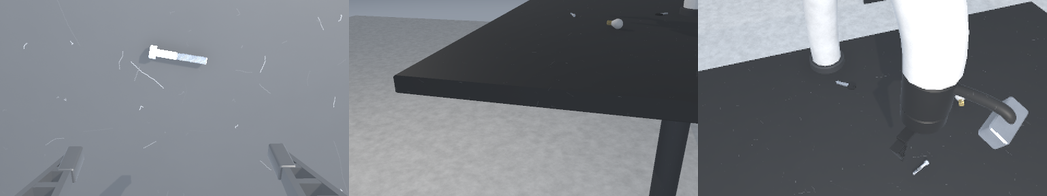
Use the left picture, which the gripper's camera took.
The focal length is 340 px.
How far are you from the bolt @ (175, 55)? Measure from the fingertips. 7.8 cm
